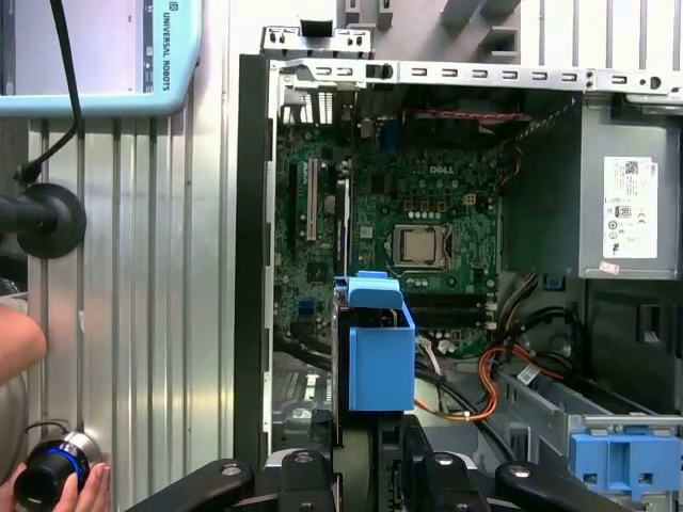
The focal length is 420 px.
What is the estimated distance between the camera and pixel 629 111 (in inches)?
12.35

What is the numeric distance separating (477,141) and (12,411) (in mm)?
571

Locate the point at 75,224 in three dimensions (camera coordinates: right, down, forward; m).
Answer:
(-0.291, -0.040, 0.456)

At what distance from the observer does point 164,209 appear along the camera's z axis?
46.5cm

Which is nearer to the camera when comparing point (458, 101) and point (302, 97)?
point (458, 101)

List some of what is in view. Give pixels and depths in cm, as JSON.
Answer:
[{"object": "blue bracket", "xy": [624, 460], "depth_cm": 31.3}]

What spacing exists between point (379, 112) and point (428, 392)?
29.2 cm

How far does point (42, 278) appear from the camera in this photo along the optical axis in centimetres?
46.3

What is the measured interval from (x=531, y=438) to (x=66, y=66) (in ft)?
1.52

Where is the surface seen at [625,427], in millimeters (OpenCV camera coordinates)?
(216, 126, 318)

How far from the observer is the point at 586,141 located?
31.9 cm

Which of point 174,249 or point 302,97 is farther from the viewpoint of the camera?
point 174,249

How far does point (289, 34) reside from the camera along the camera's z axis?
34.0 cm

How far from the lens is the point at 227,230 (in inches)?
18.26

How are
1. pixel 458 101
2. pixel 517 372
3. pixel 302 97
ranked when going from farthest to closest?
pixel 517 372 > pixel 302 97 > pixel 458 101

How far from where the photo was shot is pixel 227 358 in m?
0.47

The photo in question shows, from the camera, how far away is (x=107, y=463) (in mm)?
465

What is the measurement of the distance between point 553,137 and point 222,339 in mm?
385
